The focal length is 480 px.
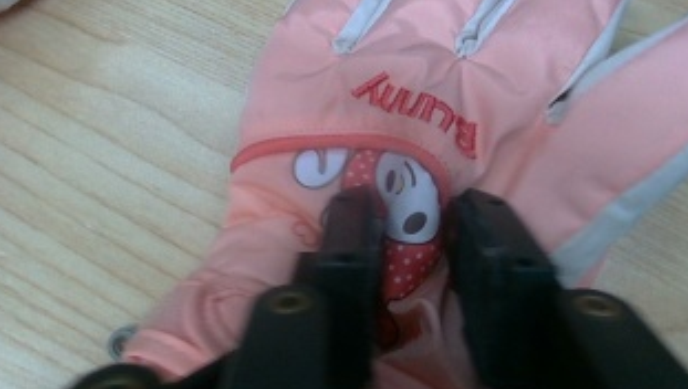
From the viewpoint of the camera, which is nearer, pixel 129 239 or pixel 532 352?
pixel 532 352

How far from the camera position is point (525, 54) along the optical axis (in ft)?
0.393

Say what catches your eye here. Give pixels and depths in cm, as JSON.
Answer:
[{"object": "glove", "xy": [474, 131], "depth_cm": 11.3}]

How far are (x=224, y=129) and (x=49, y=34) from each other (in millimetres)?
62

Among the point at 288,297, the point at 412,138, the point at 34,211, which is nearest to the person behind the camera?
the point at 288,297

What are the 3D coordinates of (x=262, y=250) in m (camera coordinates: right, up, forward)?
(-0.017, -0.012, 0.102)

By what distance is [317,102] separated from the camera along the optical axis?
118 millimetres

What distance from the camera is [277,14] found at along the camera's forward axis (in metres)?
0.155

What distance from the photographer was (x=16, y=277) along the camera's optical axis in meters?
0.123

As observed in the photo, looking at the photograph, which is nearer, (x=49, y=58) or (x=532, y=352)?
(x=532, y=352)

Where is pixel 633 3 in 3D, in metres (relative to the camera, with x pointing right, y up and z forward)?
(0.104, 0.068, 0.168)

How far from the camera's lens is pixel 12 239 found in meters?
0.126

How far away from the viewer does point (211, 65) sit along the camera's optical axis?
0.147 m

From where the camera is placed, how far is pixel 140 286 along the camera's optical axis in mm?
123

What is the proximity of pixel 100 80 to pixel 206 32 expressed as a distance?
1.34 inches

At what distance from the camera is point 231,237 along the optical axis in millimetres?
109

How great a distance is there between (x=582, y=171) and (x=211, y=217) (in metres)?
0.092
